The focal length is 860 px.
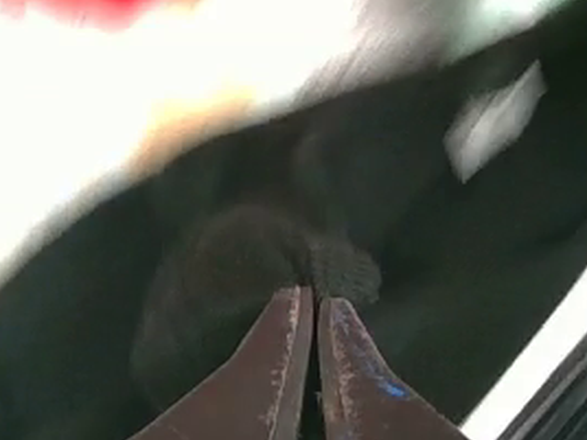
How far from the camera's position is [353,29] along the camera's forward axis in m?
0.427

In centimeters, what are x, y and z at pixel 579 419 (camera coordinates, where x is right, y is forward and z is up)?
(16.6, 49.1, -11.5)

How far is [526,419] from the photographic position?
471 mm

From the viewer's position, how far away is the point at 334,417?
90 mm

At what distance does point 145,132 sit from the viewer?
0.363 metres

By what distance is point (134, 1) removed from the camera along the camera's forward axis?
0.364 metres

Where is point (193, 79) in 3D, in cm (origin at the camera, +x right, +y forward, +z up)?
(-4.3, 37.6, 6.1)

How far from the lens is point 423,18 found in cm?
45.2

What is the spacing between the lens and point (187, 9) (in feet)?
1.237

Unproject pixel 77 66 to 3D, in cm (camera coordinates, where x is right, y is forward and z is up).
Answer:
(-8.7, 34.9, 6.2)

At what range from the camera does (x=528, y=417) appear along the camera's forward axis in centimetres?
47.3

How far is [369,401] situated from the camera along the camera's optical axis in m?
0.094
